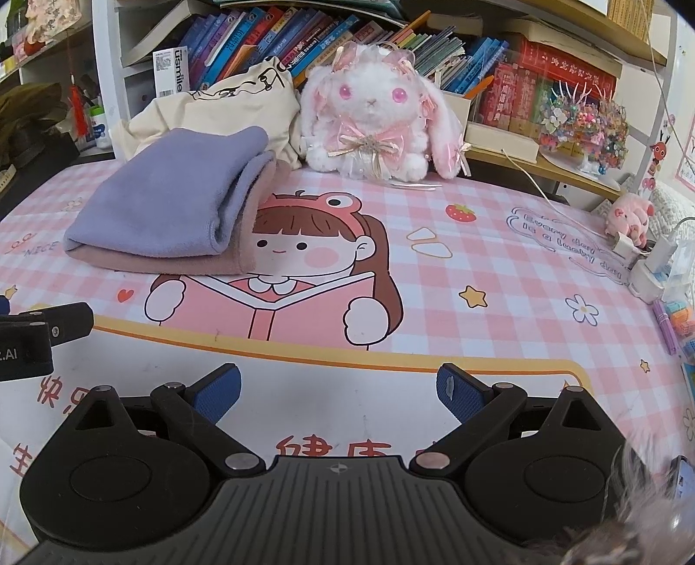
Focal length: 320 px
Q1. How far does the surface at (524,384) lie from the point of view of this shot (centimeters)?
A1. 19.5 cm

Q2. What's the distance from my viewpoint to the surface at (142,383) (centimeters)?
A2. 18.4 cm

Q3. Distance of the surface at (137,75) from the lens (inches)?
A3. 16.6 in

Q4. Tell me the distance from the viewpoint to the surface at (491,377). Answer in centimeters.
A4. 20.0 cm

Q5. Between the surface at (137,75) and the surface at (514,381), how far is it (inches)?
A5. 28.1 in

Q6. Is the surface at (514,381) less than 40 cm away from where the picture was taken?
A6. yes

